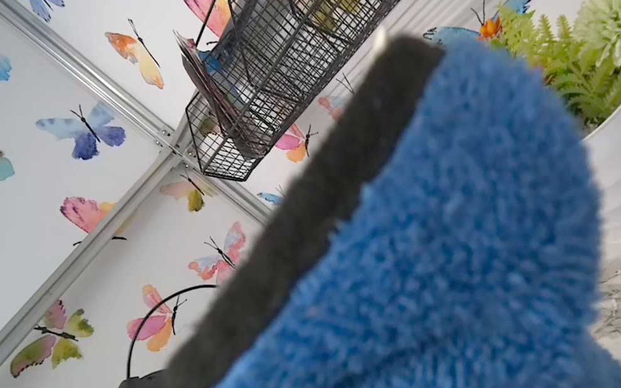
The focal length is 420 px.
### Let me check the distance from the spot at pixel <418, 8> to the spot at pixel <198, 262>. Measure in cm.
64.4 cm

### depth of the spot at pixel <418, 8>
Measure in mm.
526 mm

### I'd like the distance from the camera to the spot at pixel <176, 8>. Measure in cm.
72.7 cm

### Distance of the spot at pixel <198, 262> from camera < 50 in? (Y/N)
Y

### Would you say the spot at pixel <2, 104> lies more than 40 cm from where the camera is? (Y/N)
Y

